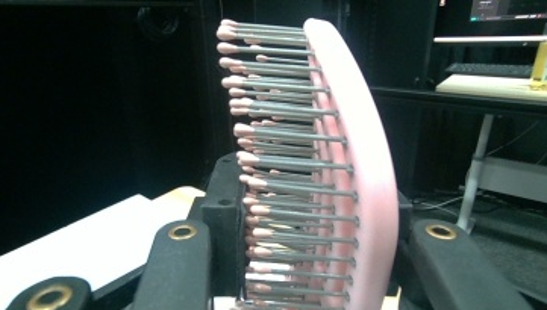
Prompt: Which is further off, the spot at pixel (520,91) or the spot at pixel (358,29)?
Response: spot at pixel (358,29)

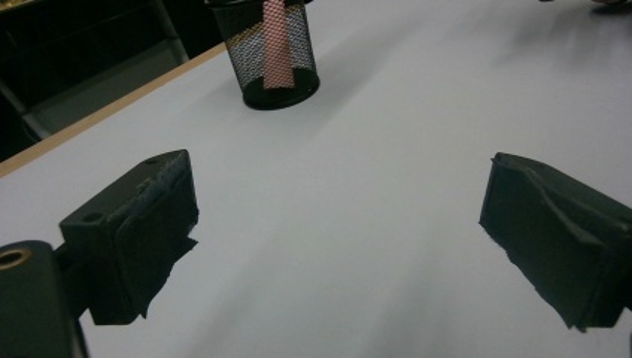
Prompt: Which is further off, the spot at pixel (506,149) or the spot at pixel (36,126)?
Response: spot at pixel (36,126)

